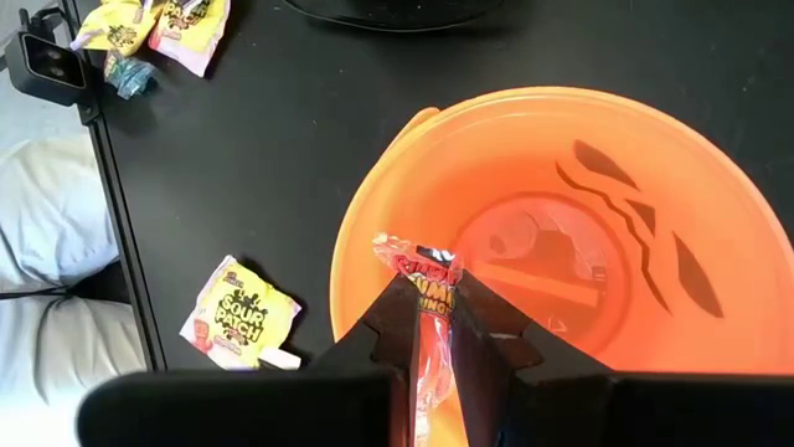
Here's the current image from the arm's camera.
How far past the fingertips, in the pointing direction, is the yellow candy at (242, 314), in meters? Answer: 0.151
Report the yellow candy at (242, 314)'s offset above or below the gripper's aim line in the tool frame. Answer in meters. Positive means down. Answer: 0.109
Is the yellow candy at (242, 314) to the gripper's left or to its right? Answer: left
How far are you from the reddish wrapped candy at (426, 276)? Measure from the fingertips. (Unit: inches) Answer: 0.5
